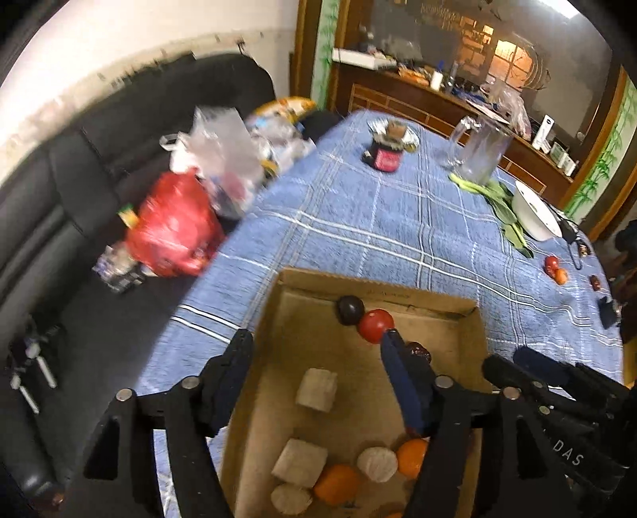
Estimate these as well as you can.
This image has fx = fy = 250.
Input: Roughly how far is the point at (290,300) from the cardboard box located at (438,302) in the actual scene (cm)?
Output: Best guess: 14.3 cm.
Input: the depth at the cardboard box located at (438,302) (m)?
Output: About 0.215 m from the camera.
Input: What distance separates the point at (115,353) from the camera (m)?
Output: I'd say 0.450 m.
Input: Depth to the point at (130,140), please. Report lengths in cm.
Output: Roughly 56.4 cm.
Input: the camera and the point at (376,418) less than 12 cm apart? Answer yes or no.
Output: No
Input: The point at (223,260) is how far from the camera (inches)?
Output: 9.6 in or so.
